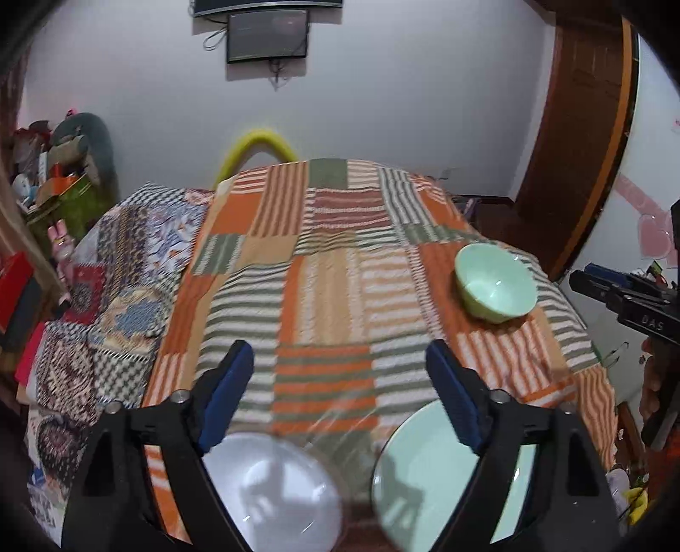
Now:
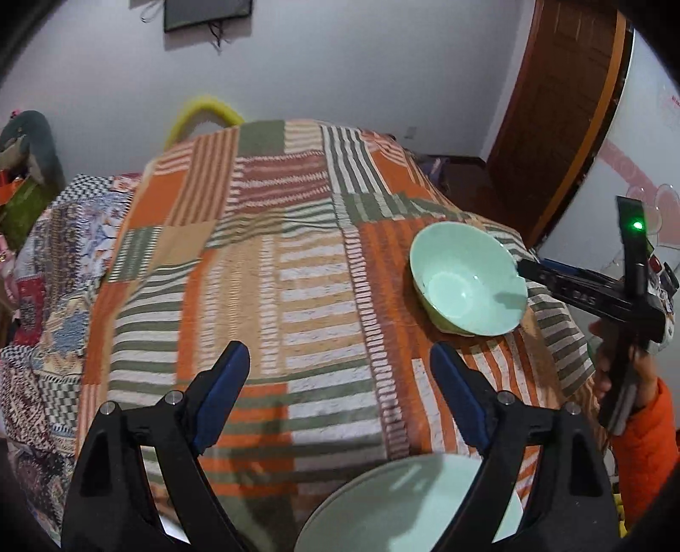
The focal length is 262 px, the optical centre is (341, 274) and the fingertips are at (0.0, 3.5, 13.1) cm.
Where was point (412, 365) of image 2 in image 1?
[458, 336]
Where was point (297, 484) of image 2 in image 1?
[379, 416]
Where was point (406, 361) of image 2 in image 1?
[455, 332]
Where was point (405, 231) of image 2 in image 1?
[449, 251]
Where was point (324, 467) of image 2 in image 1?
[400, 402]
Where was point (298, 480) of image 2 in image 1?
[379, 413]
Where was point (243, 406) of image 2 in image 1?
[336, 361]
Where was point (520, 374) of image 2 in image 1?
[533, 353]
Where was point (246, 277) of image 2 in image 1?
[337, 274]
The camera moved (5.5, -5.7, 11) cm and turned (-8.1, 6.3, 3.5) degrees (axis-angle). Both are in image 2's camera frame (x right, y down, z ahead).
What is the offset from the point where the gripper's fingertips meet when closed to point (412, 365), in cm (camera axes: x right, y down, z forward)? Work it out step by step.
Same point in image 1: (458, 336)
Lens distortion: small
With the camera's turn undone = (458, 336) rotated by (8.1, -6.3, -3.5) degrees = (425, 290)
Disparity in y = 290 - 365 = -75 px
Pixels from centre = 290 - 274 = 16 px
Depth = (focal length * move down - pixels from centre * move ahead) / disparity = (262 * (-5.7) - 16 * 11) / (-75) = (-1493.4 - 176) / (-75) = -1669.4 / (-75) = 22.3 cm
Right of the camera: about 6.5 cm
Down from the camera: about 8.3 cm
Offset = (right, down, depth) - fingertips = (6.5, 8.3, 22.3) - (0.0, 3.5, 13.1) = (6.5, 4.8, 9.2) cm
Between the fingers? no
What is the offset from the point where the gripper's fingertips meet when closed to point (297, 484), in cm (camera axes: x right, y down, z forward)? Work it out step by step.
Same point in image 1: (379, 416)
Lens distortion: too large to triangulate
Estimated depth: about 16.1 cm
Right of the camera: about -3.6 cm
Down from the camera: about 17.3 cm
Offset = (right, down, depth) - fingertips = (-3.6, 17.3, 16.1) - (0.0, 3.5, 13.1) = (-3.6, 13.8, 3.0) cm
Between the fingers? no
